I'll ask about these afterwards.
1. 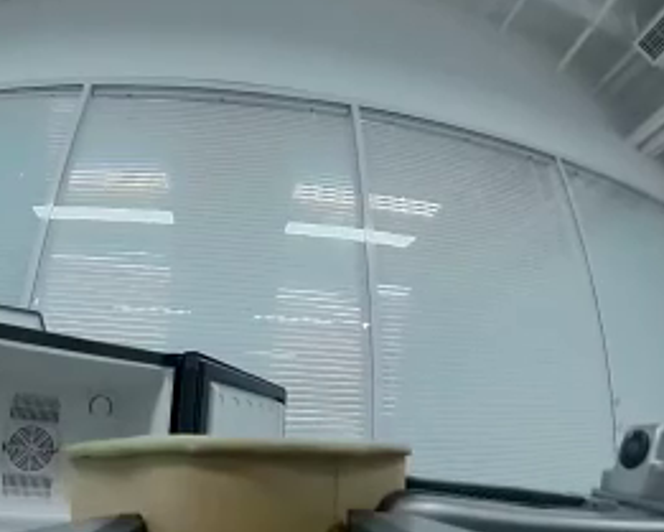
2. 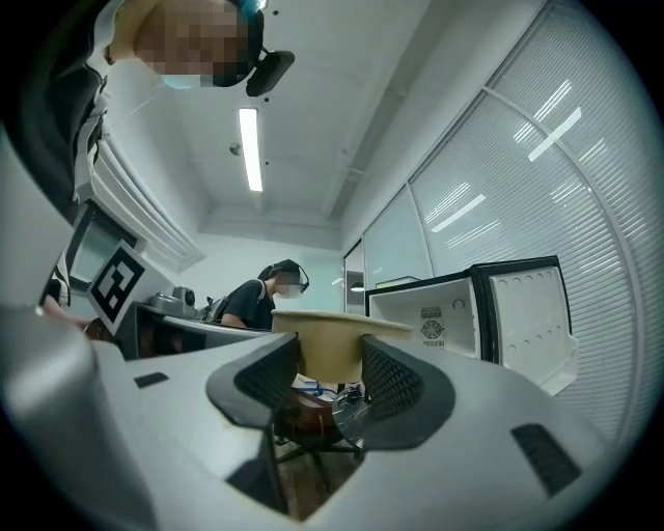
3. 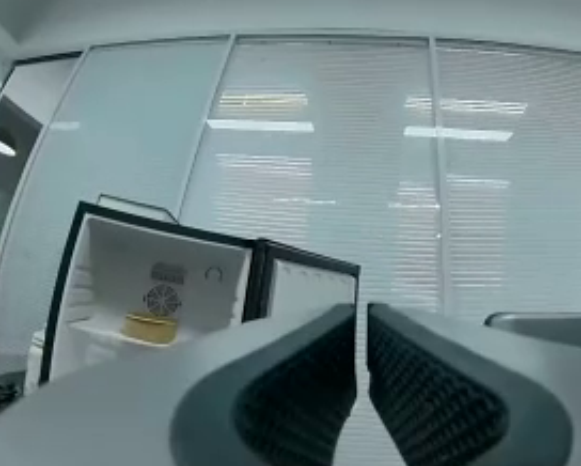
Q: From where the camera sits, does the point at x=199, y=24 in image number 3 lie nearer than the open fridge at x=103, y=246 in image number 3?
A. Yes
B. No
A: B. No
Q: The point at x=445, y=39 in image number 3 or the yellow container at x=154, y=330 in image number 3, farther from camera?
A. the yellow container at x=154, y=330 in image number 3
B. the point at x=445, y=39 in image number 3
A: B. the point at x=445, y=39 in image number 3
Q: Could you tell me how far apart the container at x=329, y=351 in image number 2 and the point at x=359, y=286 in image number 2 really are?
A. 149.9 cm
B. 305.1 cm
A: B. 305.1 cm
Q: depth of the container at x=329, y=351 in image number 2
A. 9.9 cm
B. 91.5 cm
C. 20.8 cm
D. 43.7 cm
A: A. 9.9 cm
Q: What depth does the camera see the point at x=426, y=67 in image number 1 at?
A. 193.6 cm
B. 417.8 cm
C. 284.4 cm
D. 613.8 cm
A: A. 193.6 cm
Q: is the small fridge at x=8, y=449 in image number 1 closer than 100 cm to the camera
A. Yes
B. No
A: A. Yes
